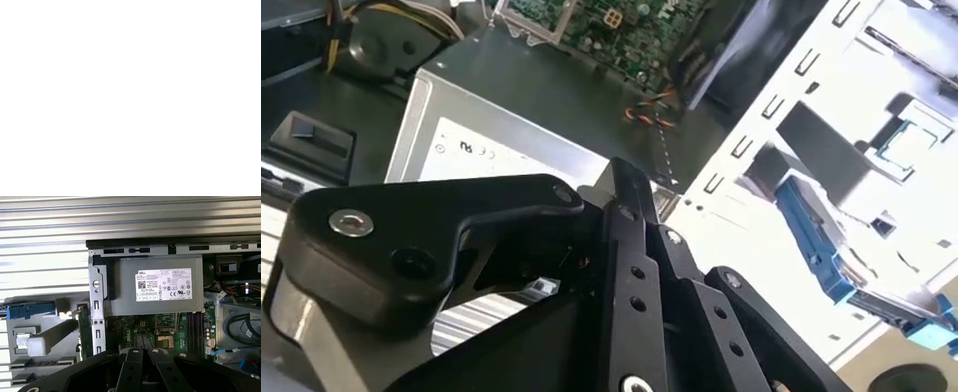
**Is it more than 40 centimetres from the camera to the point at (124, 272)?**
no

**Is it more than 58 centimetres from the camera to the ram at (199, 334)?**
no

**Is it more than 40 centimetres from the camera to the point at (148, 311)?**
no

